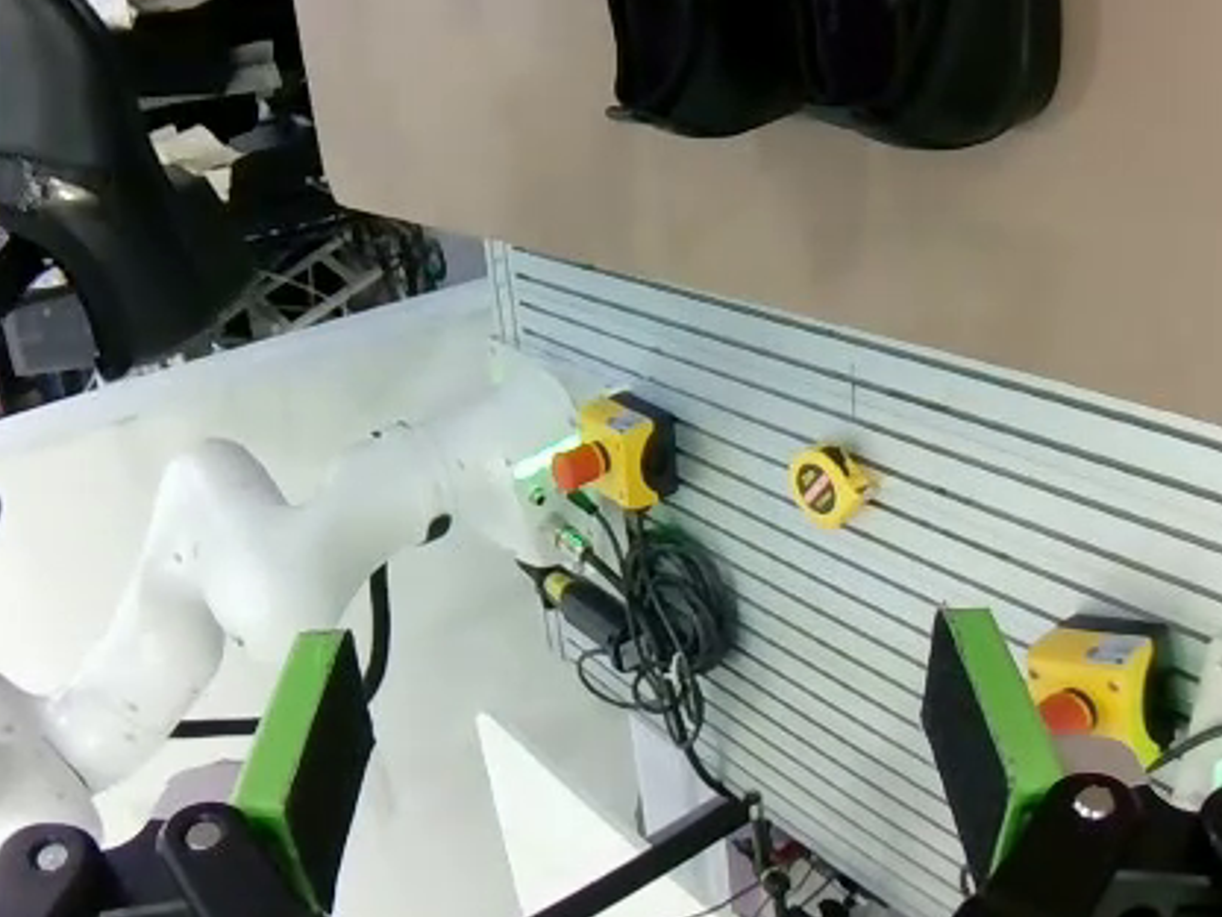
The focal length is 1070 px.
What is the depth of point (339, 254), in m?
3.431
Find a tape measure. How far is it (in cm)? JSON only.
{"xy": [835, 486], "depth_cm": 74.6}
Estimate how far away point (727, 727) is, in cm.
101.2
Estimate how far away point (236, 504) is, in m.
0.907
